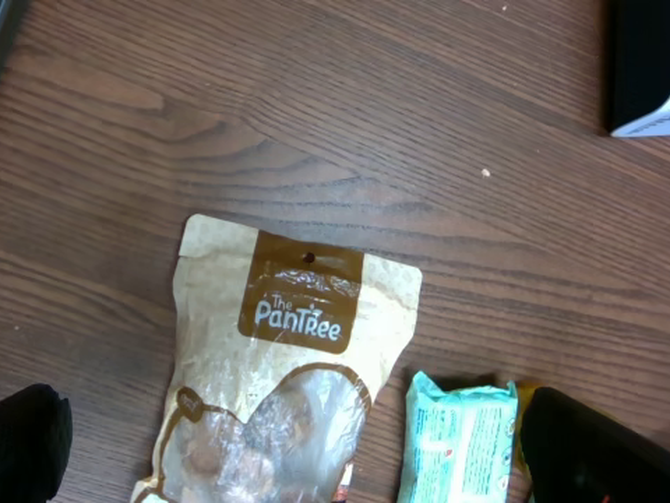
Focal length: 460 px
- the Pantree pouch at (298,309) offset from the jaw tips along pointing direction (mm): 157
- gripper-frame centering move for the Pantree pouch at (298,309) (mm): right: 10 and down: 77
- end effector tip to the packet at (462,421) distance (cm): 23.8
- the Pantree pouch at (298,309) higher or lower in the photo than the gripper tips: higher
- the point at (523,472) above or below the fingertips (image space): below
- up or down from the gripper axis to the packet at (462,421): down
